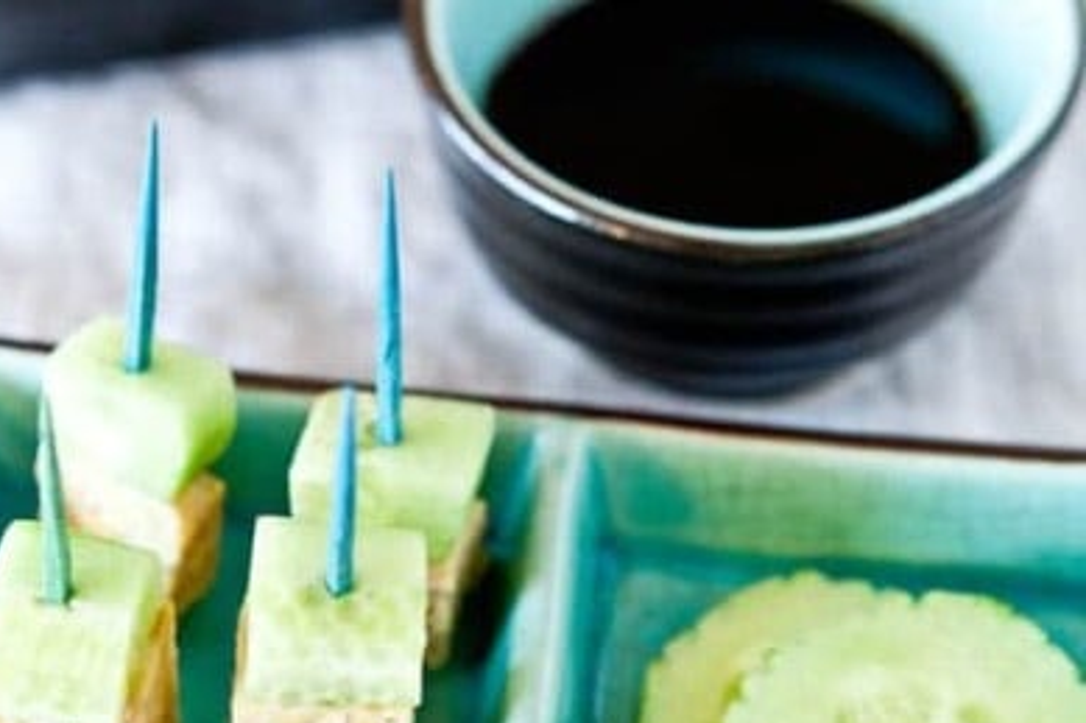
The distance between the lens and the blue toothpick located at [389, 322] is 18.1 in.
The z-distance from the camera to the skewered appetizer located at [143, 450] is 18.6 in.
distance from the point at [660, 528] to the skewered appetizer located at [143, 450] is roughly 2.8 in
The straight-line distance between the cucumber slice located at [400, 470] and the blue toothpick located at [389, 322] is 0.8 in.
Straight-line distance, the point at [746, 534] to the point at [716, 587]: 0.3 in.
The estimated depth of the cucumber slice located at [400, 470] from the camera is 18.5 in.
